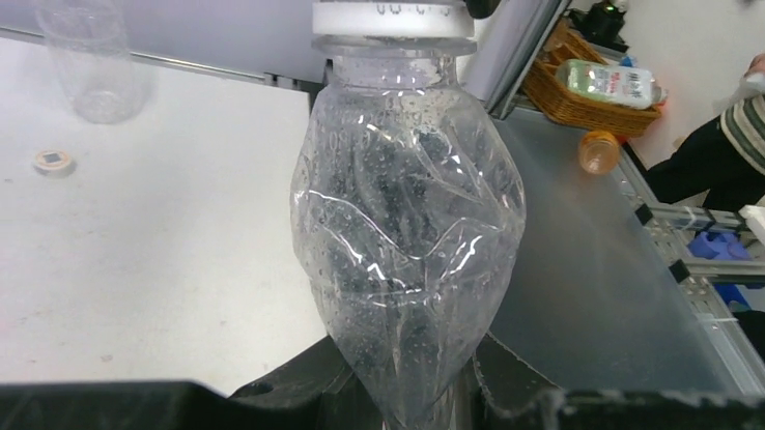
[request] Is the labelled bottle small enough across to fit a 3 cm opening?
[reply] no
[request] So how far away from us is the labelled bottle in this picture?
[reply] 83 cm
